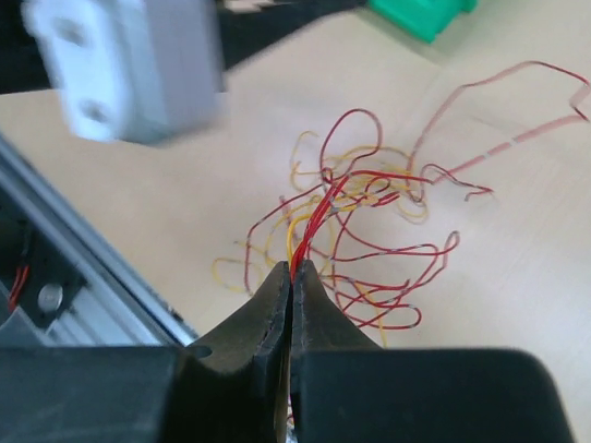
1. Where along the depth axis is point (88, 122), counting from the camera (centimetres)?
12.6 centimetres.
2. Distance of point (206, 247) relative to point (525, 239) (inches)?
10.8 inches.
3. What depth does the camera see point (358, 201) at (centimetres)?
37.1 centimetres.
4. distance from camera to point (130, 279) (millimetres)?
429 millimetres.
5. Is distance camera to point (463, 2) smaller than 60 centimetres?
Yes.
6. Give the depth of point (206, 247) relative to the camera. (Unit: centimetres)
41.0 centimetres.
